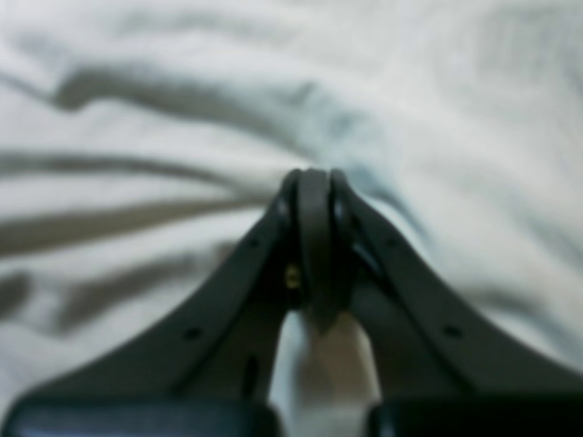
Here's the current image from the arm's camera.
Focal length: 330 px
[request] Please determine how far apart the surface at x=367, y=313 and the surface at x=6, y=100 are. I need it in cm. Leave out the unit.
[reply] 16.4
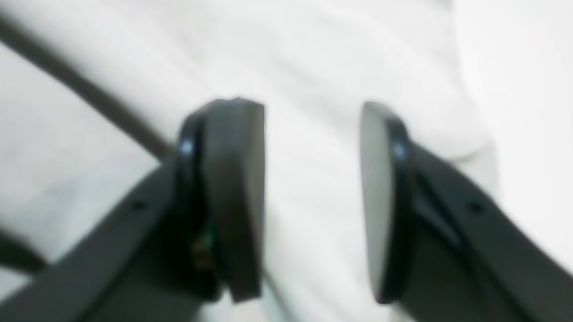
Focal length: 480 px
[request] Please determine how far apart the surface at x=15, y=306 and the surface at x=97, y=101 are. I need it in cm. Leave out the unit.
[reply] 11.0
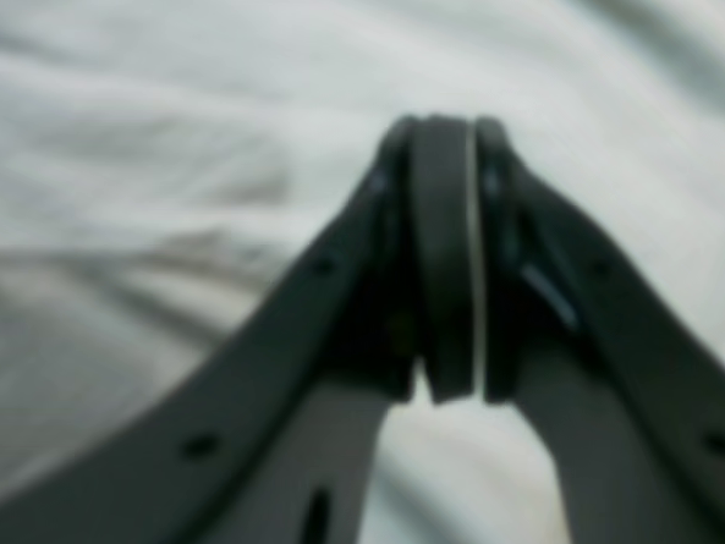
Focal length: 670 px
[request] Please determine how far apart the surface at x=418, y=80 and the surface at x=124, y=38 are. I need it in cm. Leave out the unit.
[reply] 8.6
